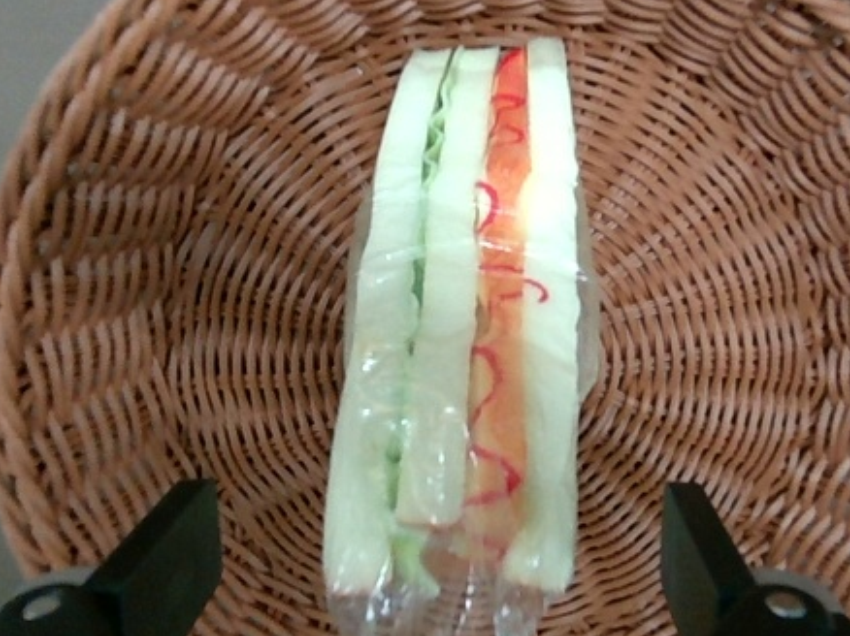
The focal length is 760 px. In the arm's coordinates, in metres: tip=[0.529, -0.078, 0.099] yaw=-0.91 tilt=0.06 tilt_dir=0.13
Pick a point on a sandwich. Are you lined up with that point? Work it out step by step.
Sandwich: at (470, 340)
Going straight down, the gripper lands at: (446, 495)
Gap right in the image ≈ 0.006 m
Gap up in the image ≈ 0.035 m
Image right, in the arm's axes = (cos(yaw), sin(yaw)) = (cos(-0.91), sin(-0.91)) = (0.614, -0.790)
Image up, in the arm's axes = (-sin(yaw), cos(yaw)) = (0.790, 0.614)
Move = gap right × image right + gap up × image up = 0.006 × (0.614, -0.790) + 0.035 × (0.790, 0.614) = (0.031, 0.017) m
Target = tip + move = (0.529, -0.078) + (0.031, 0.017) = (0.560, -0.061) m
Length of the move = √(0.031² + 0.017²) = 0.035 m
Lined up (within 0.02 m)? 0.035 ≥ 0.02, so no
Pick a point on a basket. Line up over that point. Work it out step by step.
Basket: at (127, 223)
Going straight down, the gripper lands at: (446, 495)
Gap right in the image ≈ -0.096 m
Gap up in the image ≈ 0.056 m
Image right, in the arm's axes = (cos(yaw), sin(yaw)) = (cos(-0.91), sin(-0.91)) = (0.614, -0.790)
Image up, in the arm's axes = (-sin(yaw), cos(yaw)) = (0.790, 0.614)
Move = gap right × image right + gap up × image up = -0.096 × (0.614, -0.790) + 0.056 × (0.790, 0.614) = (-0.015, 0.110) m
Target = tip + move = (0.529, -0.078) + (-0.015, 0.110) = (0.514, 0.032) m
Length of the move = √((-0.015)² + 0.110²) = 0.111 m
Already lined up (within 0.02 m)? 0.111 ≥ 0.02, so no
